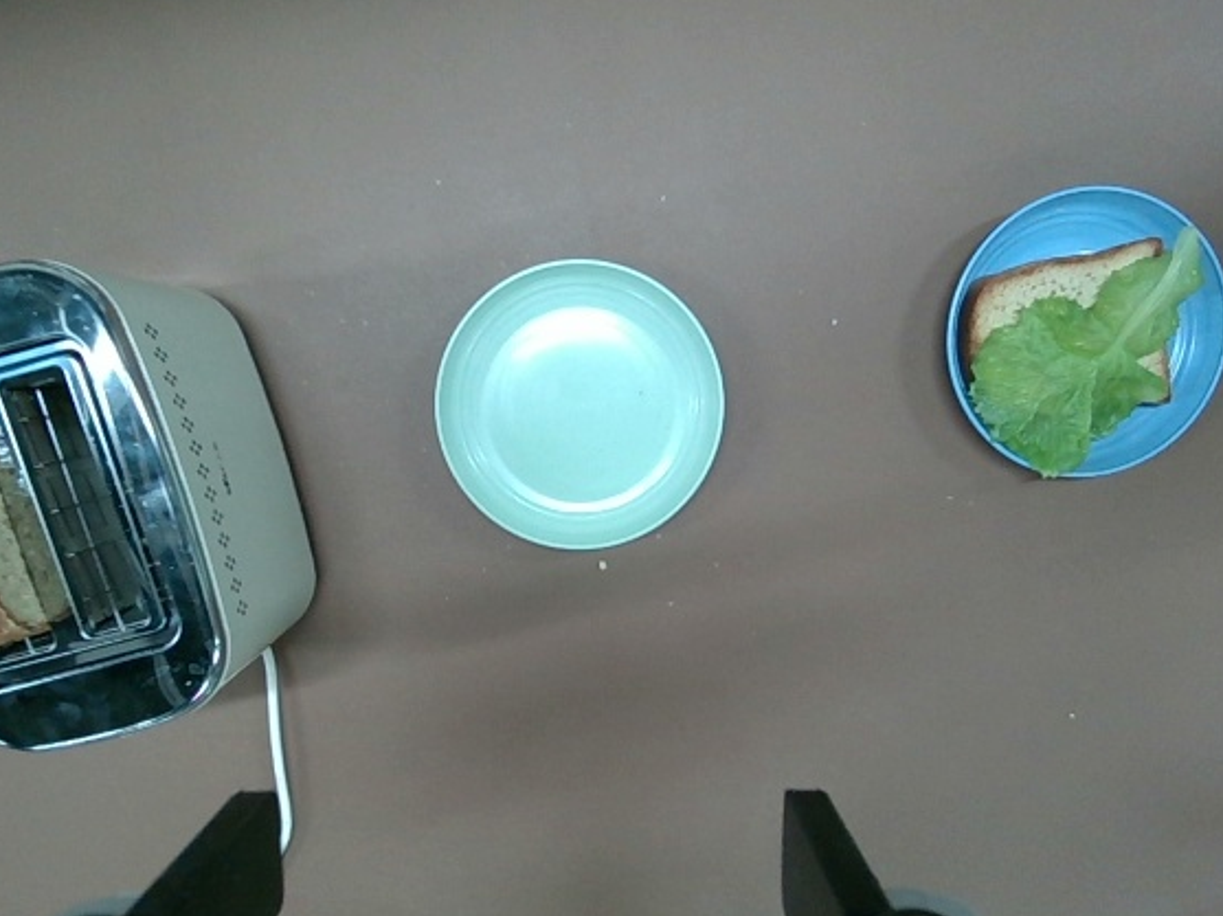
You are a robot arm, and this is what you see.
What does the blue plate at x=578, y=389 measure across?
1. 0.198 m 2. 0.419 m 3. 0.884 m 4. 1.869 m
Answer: 1
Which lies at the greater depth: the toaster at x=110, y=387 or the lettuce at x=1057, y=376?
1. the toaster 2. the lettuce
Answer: 2
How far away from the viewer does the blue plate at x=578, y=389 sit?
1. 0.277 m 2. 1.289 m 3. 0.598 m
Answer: 3
